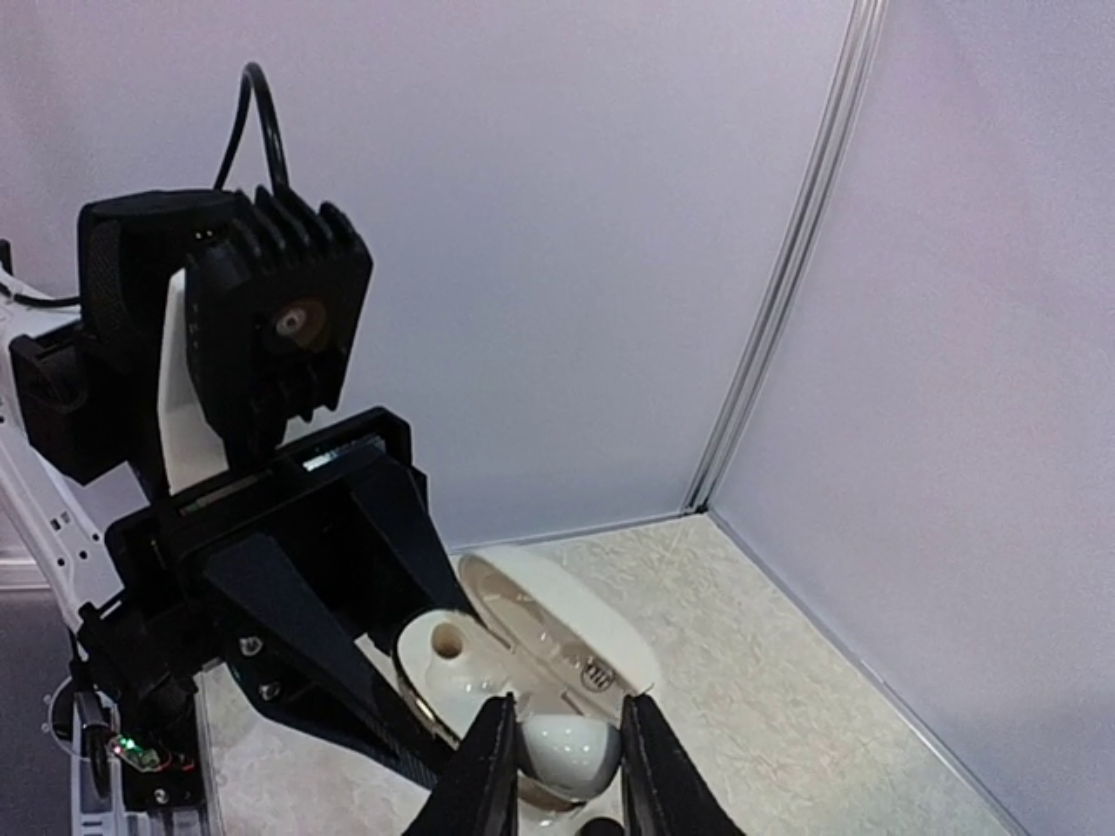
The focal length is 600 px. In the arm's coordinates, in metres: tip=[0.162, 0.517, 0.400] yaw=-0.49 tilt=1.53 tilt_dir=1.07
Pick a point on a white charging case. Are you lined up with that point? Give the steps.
White charging case: pixel (551, 645)
Where the gripper would land, going straight down: (560, 738)
Gap right in the image ≈ -0.003 m
Gap up in the image ≈ 0.022 m
Image right, in the arm's axes = (cos(yaw), sin(yaw)) = (cos(-0.49), sin(-0.49)) = (0.882, -0.471)
Image up, in the arm's axes = (-sin(yaw), cos(yaw)) = (0.471, 0.882)
Move = gap right × image right + gap up × image up = -0.003 × (0.882, -0.471) + 0.022 × (0.471, 0.882) = (0.008, 0.021) m
Goal = tip + move = (0.162, 0.517) + (0.008, 0.021) = (0.170, 0.538) m
Length of the move = √(0.008² + 0.021²) = 0.022 m
Lined up (within 0.02 m)? 0.022 ≥ 0.02, so no
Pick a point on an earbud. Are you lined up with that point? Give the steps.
Earbud: pixel (567, 749)
Where the gripper would land, going straight down: (560, 738)
Gap right in the image ≈ 0.001 m
Gap up in the image ≈ -0.002 m
Image right, in the arm's axes = (cos(yaw), sin(yaw)) = (cos(-0.49), sin(-0.49)) = (0.882, -0.471)
Image up, in the arm's axes = (-sin(yaw), cos(yaw)) = (0.471, 0.882)
Move = gap right × image right + gap up × image up = 0.001 × (0.882, -0.471) + (-0.002) × (0.471, 0.882) = (0.000, -0.002) m
Goal = tip + move = (0.162, 0.517) + (0.000, -0.002) = (0.162, 0.515) m
Length of the move = √(0.000² + (-0.002)²) = 0.002 m
Lined up (within 0.02 m)? 0.002 < 0.02, so yes
